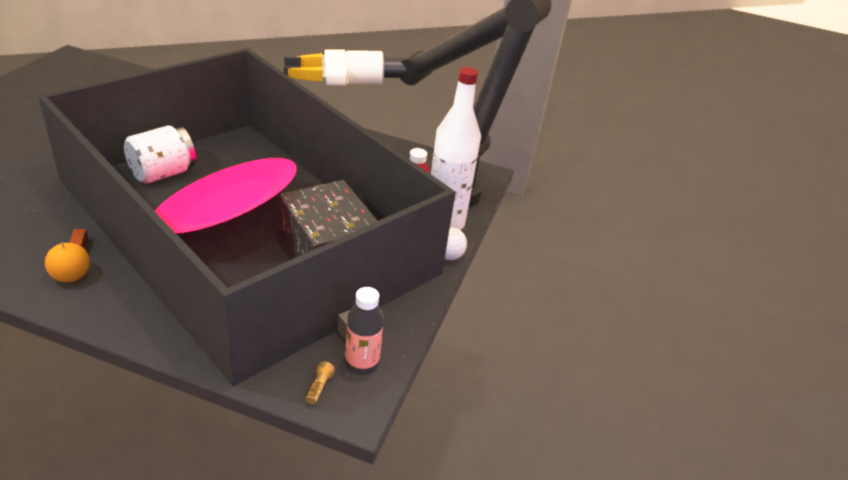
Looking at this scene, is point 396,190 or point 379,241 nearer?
point 379,241

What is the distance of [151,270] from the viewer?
1.048 metres

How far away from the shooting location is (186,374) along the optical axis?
96.6 centimetres

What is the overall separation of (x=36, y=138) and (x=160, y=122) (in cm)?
25.7

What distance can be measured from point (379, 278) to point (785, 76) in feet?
12.232

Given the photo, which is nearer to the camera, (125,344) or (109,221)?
(125,344)

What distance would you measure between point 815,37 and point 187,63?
4.498 metres

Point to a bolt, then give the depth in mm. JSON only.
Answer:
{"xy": [320, 381], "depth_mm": 957}

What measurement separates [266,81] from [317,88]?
191.9 centimetres

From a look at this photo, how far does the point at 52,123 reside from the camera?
1167 millimetres

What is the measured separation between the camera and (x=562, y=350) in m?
2.106

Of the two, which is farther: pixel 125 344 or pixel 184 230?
pixel 184 230

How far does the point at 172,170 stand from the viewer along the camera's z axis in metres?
1.284

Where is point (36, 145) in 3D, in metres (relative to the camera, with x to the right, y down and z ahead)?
(-0.750, -0.183, 1.355)

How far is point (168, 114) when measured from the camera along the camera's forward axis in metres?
1.348

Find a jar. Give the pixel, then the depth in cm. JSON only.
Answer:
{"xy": [159, 153], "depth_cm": 125.2}

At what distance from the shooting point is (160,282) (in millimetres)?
1036

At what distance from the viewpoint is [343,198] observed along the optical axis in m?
1.180

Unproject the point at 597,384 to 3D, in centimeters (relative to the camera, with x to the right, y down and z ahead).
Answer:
(50.0, 41.6, 201.6)
